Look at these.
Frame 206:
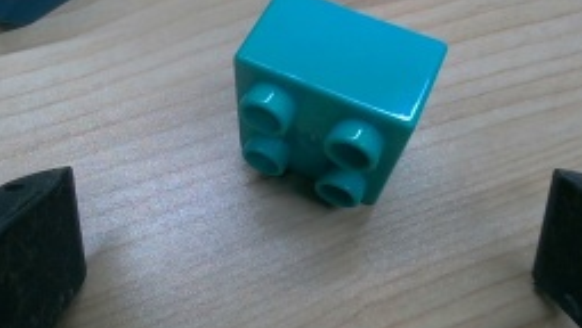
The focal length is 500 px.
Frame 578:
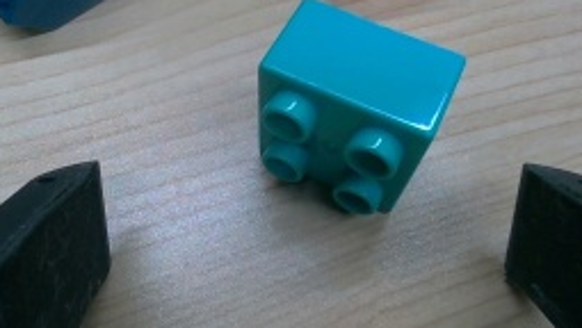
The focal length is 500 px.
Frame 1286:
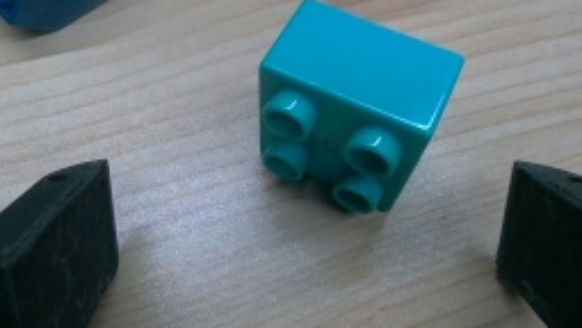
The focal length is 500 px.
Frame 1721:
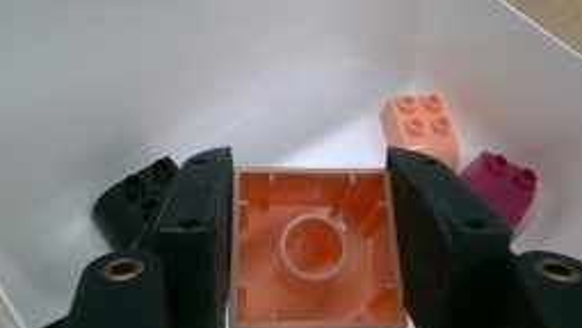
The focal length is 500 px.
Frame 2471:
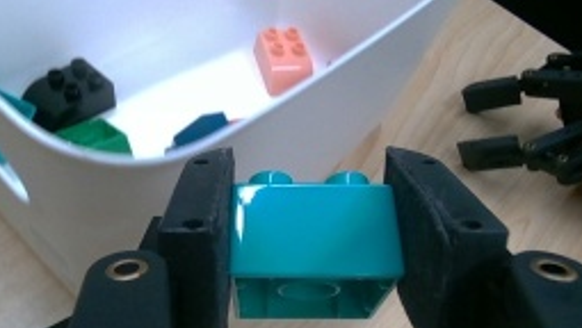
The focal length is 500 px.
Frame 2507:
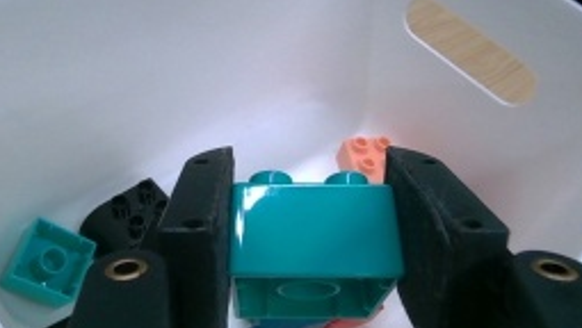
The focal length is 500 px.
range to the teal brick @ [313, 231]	93 mm.
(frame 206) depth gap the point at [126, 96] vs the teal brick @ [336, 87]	34 mm.
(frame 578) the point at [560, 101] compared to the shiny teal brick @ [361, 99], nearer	The shiny teal brick @ [361, 99].
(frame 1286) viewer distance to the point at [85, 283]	76 mm.
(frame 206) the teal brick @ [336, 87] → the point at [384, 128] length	10 mm.
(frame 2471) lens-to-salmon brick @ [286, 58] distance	349 mm.
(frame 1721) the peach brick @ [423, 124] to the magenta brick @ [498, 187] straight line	52 mm.
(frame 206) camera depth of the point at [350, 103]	80 mm.
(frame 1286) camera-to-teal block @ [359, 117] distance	86 mm.
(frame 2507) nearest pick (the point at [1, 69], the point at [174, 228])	The point at [174, 228].
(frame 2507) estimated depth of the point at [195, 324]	79 mm.
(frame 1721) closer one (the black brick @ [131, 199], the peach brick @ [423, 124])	The black brick.
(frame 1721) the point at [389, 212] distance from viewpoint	99 mm.
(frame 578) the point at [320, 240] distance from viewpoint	105 mm.
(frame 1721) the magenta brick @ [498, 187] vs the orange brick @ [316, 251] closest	The orange brick.
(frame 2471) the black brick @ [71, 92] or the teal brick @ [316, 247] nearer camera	The teal brick.
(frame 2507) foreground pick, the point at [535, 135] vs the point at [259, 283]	The point at [259, 283].
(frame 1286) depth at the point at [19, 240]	60 mm.
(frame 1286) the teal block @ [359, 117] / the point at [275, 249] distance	35 mm.
